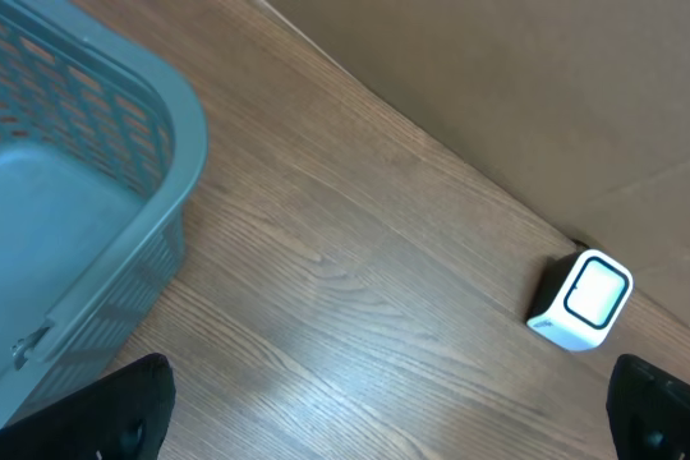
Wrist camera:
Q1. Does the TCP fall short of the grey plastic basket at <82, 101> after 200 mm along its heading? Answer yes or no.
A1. Yes.

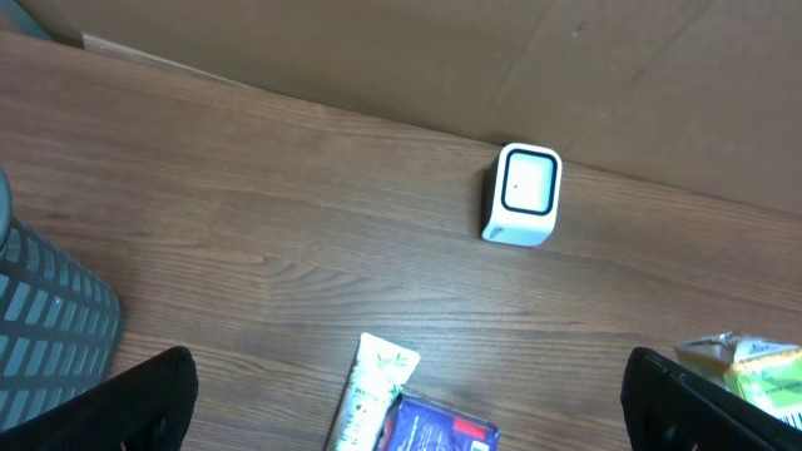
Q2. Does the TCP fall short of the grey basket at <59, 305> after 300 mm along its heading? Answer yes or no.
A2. No.

